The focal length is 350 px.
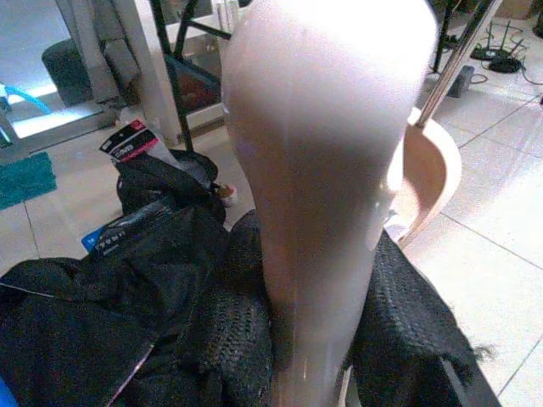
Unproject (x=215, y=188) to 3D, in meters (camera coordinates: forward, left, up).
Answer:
(1.122, 0.198, 0.053)

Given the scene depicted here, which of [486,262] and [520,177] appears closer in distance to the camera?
[486,262]

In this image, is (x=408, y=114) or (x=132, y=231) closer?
(x=408, y=114)

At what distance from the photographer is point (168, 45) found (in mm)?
1034

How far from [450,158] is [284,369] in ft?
1.812

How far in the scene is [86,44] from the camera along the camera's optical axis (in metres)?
1.410

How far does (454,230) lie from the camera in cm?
102.1

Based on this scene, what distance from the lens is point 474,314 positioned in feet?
2.694

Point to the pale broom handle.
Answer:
(322, 153)

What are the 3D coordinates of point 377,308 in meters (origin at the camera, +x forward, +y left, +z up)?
(0.061, -0.018, -0.018)

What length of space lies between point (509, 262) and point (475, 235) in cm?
11.3

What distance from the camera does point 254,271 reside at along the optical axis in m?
0.065

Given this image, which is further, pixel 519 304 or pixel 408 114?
pixel 519 304

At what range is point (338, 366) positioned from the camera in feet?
0.235

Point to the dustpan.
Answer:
(428,174)

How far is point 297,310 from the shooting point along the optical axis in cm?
6.1

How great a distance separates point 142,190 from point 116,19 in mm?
913

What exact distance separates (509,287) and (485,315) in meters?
0.118

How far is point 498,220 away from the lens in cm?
103.5
